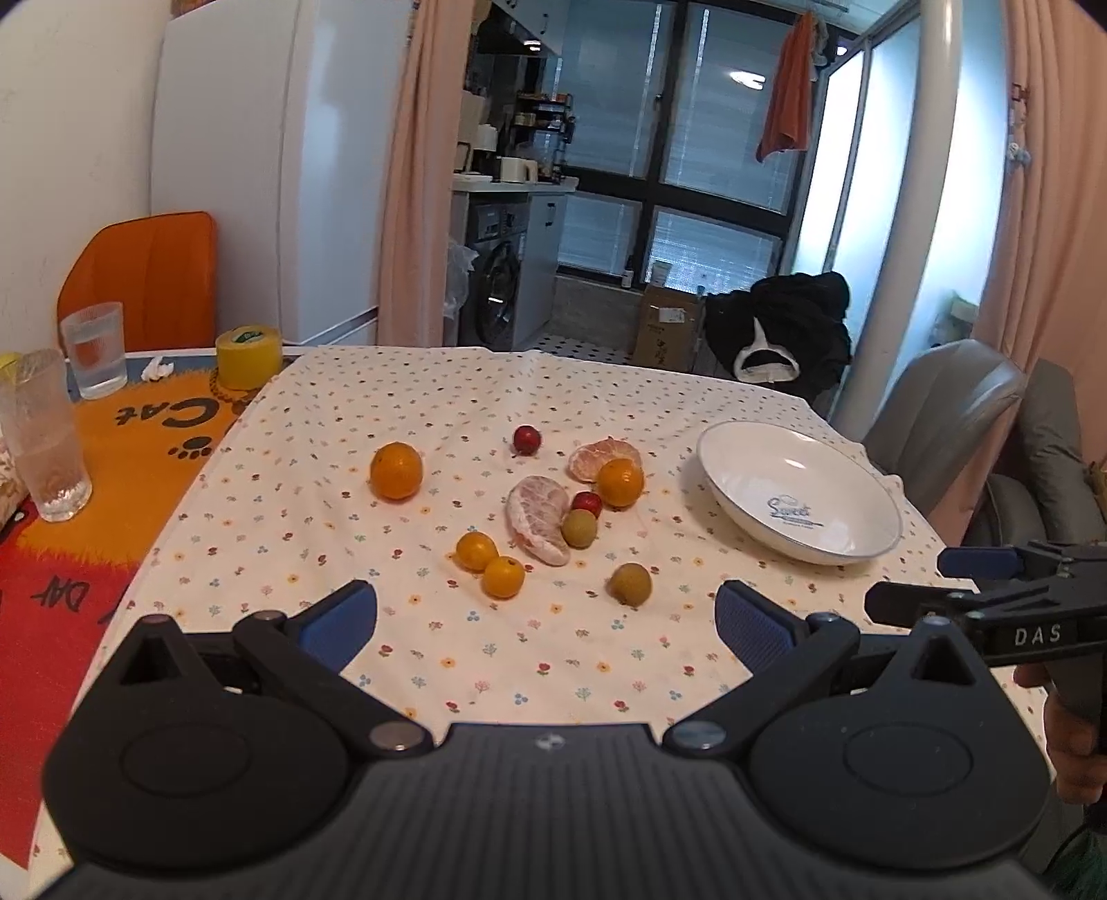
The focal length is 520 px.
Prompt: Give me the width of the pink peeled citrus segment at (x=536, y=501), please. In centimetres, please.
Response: 3.9 cm

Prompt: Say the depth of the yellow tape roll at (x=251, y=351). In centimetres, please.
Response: 47.6 cm

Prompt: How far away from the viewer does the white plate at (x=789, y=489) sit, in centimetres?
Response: 46.2 cm

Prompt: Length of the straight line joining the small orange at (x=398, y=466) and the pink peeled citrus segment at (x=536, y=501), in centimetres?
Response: 10.3 cm

